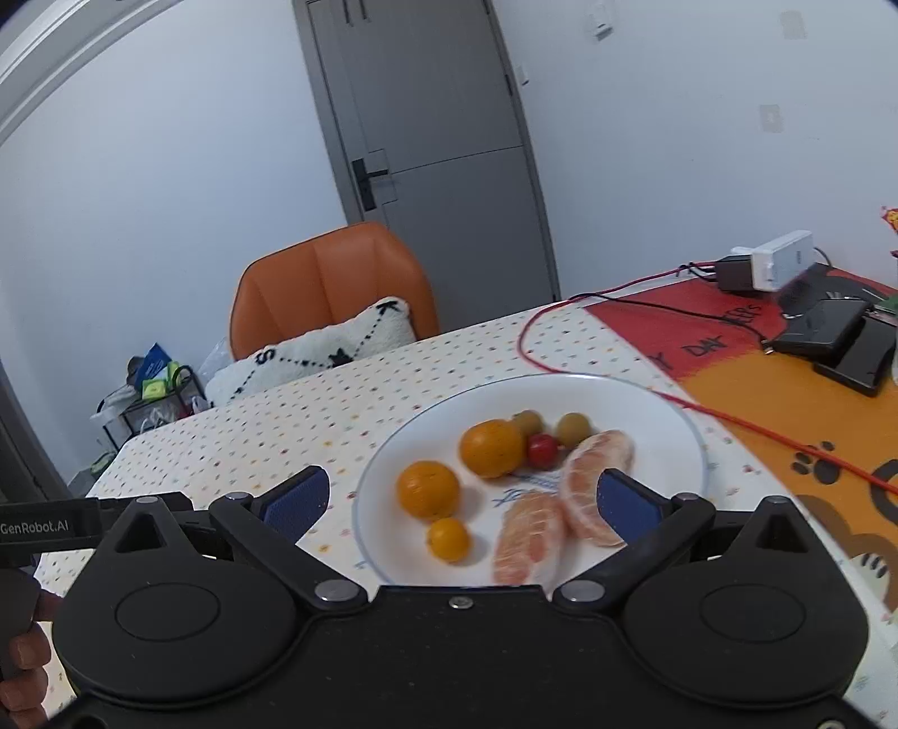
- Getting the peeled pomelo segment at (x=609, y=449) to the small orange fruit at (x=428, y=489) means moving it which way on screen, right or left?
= left
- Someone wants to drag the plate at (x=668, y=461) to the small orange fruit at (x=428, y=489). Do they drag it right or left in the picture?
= left
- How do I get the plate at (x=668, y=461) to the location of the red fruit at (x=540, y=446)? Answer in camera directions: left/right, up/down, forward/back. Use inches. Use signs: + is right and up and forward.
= (-2.7, 0.1, 1.9)
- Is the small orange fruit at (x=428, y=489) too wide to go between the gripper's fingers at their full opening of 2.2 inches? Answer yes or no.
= no
